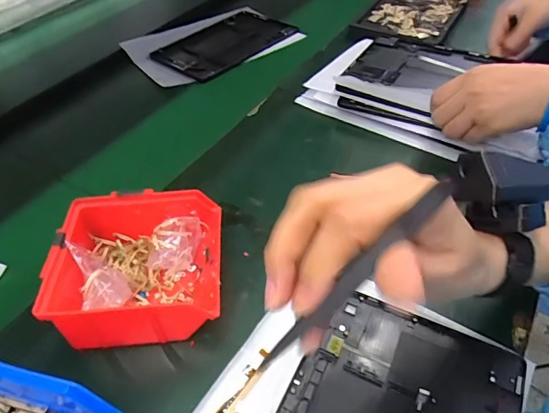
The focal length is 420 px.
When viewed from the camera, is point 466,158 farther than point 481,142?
No

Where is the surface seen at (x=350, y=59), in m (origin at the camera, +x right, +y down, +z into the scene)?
(0.116, -0.223, 0.633)

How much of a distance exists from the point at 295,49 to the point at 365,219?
2.095ft

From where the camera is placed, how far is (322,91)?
577 millimetres

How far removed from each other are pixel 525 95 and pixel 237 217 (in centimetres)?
31.8

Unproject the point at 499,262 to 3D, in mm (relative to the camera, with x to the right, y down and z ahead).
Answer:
(128, 32, 237)

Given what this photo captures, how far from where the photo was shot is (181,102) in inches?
25.03

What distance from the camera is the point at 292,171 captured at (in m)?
0.49

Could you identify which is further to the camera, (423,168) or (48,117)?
(48,117)

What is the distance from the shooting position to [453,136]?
1.575ft

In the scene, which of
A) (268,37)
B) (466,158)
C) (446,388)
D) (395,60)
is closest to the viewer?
(466,158)

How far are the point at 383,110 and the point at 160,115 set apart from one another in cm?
32.7

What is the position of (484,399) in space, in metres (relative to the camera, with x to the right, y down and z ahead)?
(0.154, 0.141, 0.305)

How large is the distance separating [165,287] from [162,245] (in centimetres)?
4.0

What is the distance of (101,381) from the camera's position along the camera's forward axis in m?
0.34

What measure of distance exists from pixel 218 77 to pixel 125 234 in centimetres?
34.8

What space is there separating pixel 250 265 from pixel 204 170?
14.9 cm

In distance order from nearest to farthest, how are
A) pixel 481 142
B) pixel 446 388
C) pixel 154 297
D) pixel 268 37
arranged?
1. pixel 446 388
2. pixel 154 297
3. pixel 481 142
4. pixel 268 37

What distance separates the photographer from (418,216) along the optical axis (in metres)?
0.17

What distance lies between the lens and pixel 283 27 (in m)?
0.78

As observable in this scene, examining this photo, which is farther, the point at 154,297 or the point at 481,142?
the point at 481,142

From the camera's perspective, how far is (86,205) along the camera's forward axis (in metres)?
0.38

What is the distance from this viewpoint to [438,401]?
30.5 cm
